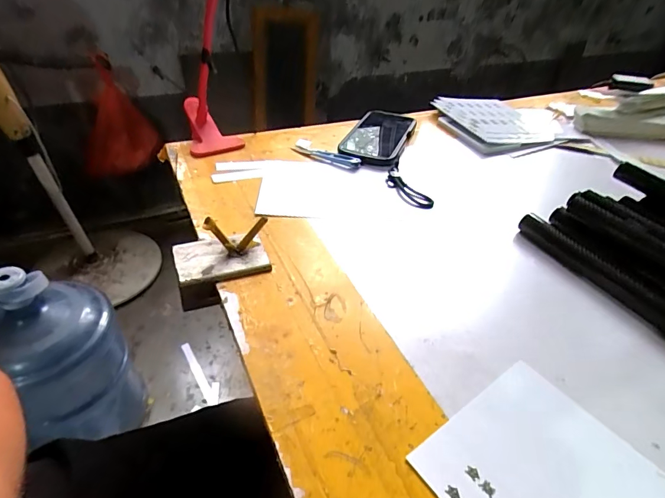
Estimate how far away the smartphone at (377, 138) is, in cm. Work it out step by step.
Edge pixels: (344, 137), (398, 160)
True size across the line of sight ≈ 8.8 cm
Size in pixels = √((398 − 344)² + (160 − 137)²) = 59 px
Focal length ≈ 410 px
Distance from the camera = focal length × true size ÷ size in pixels = 410 × 8.8 ÷ 59 = 61.2 cm
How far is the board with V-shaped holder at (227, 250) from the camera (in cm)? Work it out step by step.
Edge pixels: (172, 251), (265, 252)
True size across the line of sight ≈ 8.5 cm
Size in pixels = √((265 − 172)² + (252 − 251)²) = 93 px
Distance from the camera = focal length × true size ÷ size in pixels = 410 × 8.5 ÷ 93 = 37.5 cm
